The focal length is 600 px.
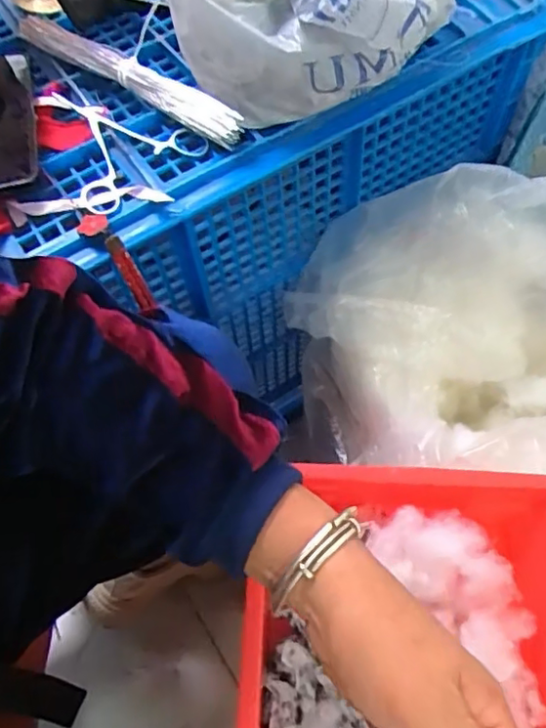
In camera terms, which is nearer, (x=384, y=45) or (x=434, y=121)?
(x=384, y=45)

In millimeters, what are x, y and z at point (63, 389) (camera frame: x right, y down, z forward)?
(-107, 13, 311)

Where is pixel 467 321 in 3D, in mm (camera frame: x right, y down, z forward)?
(185, -40, 564)

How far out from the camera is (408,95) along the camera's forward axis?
518mm

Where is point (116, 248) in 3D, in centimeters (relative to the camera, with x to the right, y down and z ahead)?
(-11.2, -8.3, 44.0)

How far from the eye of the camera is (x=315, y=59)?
45.2cm

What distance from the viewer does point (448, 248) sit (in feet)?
1.740

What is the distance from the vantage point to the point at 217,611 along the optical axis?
0.813 meters

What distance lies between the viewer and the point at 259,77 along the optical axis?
460 mm

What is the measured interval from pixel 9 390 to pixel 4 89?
0.494 meters

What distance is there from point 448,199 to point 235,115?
0.191 meters

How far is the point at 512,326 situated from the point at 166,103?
403mm

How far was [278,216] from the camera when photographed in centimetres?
56.0

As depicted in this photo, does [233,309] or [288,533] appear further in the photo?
[233,309]

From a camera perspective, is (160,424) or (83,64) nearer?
(160,424)

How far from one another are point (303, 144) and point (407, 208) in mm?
112

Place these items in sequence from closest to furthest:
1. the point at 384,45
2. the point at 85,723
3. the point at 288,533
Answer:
the point at 288,533 < the point at 384,45 < the point at 85,723

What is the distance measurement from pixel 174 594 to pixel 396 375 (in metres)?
0.464

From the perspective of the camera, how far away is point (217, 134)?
0.480 meters

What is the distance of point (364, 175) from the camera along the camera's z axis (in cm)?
57.9

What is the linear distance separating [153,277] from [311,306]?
150mm

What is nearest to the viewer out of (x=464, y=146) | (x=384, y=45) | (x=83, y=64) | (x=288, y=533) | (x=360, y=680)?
(x=360, y=680)

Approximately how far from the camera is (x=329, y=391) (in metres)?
0.605
